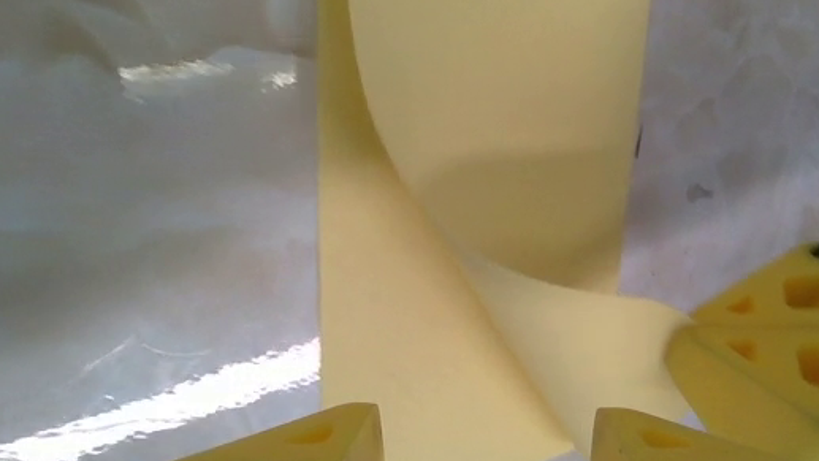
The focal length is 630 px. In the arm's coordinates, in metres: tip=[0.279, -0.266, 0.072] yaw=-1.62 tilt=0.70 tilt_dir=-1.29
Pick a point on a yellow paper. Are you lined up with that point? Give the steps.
Yellow paper: at (485, 8)
Going straight down, the gripper lands at: (325, 311)
Gap right in the image ~ 0.043 m
Gap up in the image ~ 0.066 m
Image right, in the arm's axes = (cos(yaw), sin(yaw)) = (cos(-1.62), sin(-1.62)) = (-0.049, -0.999)
Image up, in the arm's axes = (-sin(yaw), cos(yaw)) = (0.999, -0.049)
Move = gap right * image right + gap up * image up = 0.043 * (-0.049, -0.999) + 0.066 * (0.999, -0.049) = (0.064, -0.046) m
Target = tip + move = (0.279, -0.266) + (0.064, -0.046) = (0.343, -0.312) m
Length of the move = sqrt(0.064**2 + (-0.046)**2) = 0.079 m
Lined up (within 0.02 m)? 0.079 >= 0.02, so no
